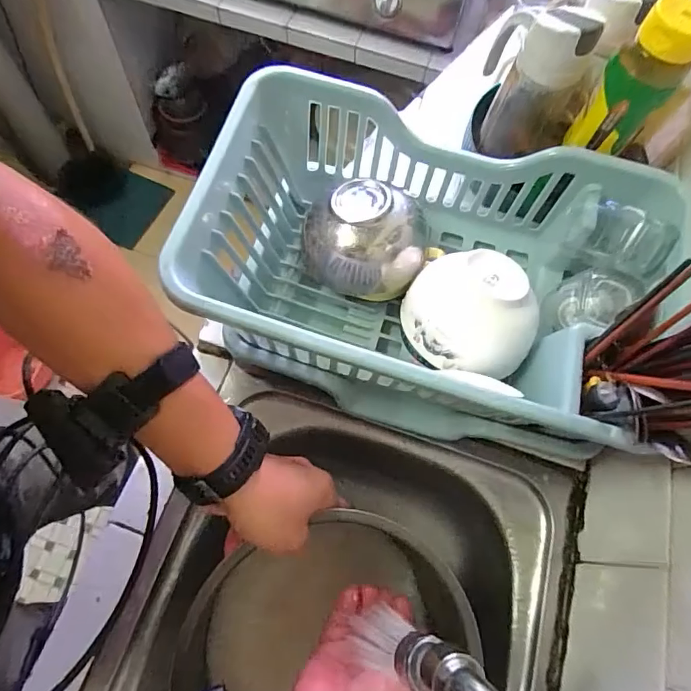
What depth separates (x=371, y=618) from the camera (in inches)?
15.56

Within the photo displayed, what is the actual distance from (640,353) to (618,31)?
32.0 cm

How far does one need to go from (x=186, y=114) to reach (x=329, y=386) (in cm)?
115.5

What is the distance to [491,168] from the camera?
47.9cm

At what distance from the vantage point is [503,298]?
0.421 metres

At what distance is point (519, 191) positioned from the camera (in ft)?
1.641

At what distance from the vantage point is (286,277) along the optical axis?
1.692 feet

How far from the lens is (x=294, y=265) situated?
51.2 centimetres

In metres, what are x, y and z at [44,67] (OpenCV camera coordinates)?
(-0.801, -0.740, 1.243)

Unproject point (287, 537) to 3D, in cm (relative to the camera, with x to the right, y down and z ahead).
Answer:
(-4.1, 13.6, 34.2)

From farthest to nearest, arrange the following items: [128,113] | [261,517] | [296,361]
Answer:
[128,113]
[296,361]
[261,517]

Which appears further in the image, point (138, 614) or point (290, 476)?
point (138, 614)

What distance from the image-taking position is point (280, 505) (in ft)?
1.095

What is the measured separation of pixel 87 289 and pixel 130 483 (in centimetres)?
28.0

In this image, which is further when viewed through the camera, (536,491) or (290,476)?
(536,491)

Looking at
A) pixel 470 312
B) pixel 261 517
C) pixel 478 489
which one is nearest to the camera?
pixel 261 517

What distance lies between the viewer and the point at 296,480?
351 mm

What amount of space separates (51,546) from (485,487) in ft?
3.589

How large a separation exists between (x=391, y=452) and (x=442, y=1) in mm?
1115

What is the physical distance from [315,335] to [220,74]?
126.2 centimetres

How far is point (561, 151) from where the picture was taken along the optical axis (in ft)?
1.463

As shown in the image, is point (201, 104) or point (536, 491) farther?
point (201, 104)

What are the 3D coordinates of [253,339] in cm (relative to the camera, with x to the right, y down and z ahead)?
(-8.9, -0.7, 46.4)
